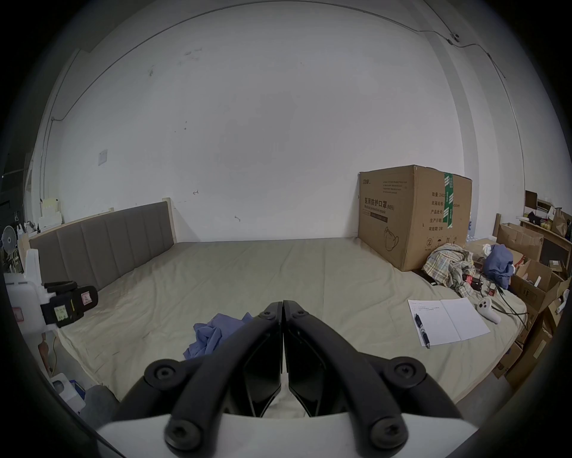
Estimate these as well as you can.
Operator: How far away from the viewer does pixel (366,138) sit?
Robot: 106.7 centimeters
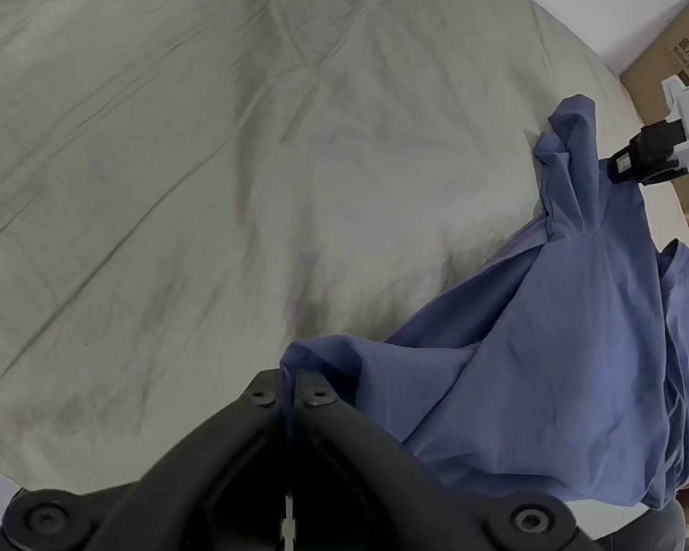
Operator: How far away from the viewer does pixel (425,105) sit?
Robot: 27.2 centimeters
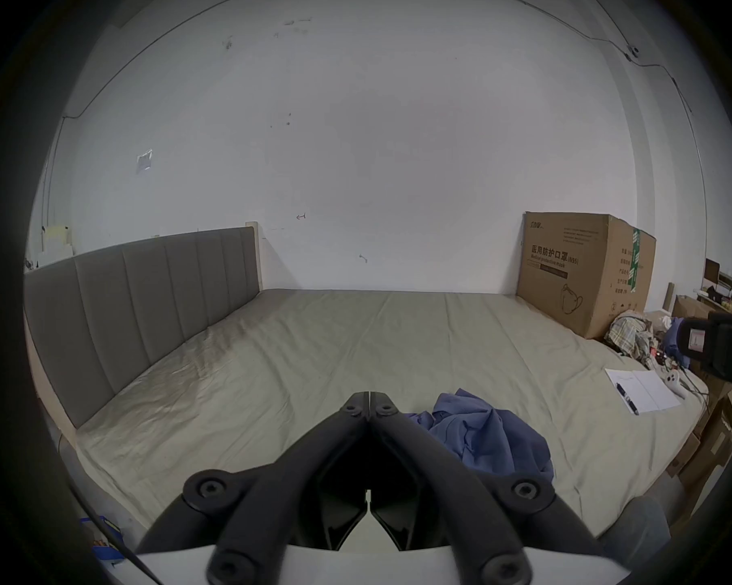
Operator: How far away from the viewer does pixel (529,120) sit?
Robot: 86.8 centimeters
